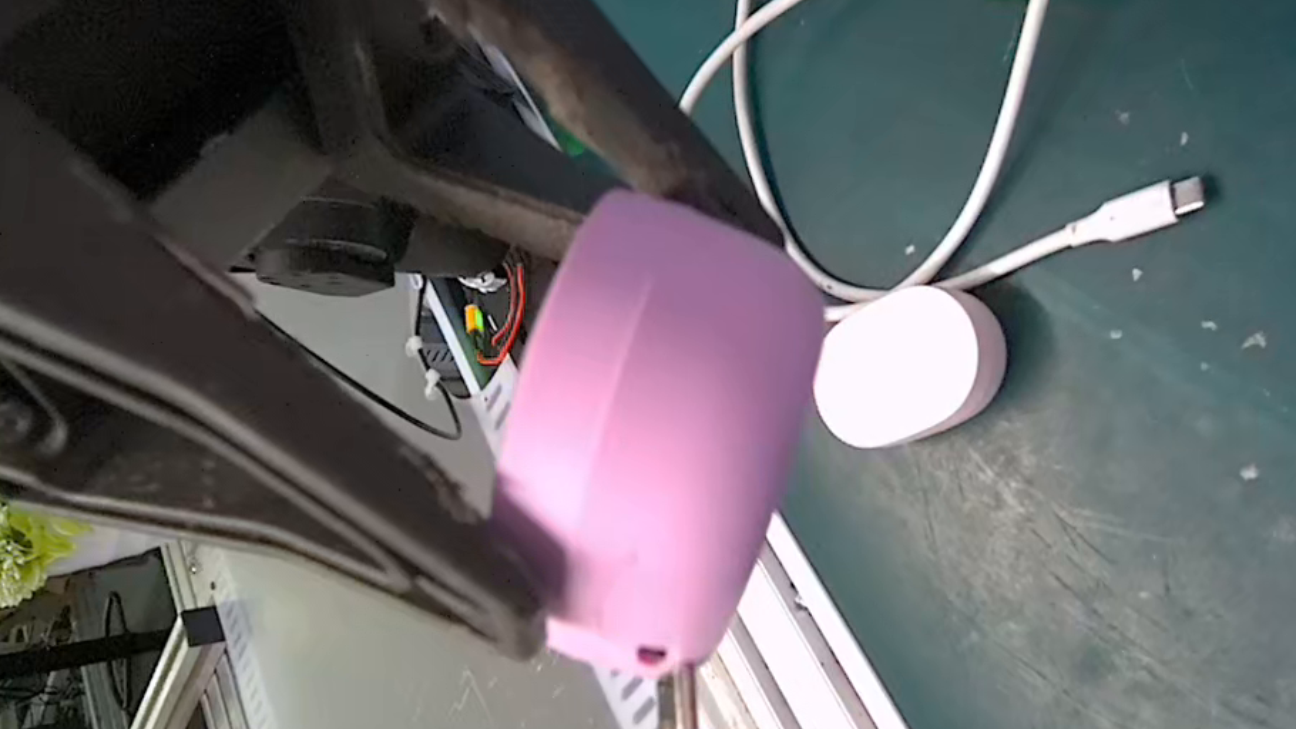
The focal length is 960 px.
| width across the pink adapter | 2.6 cm. |
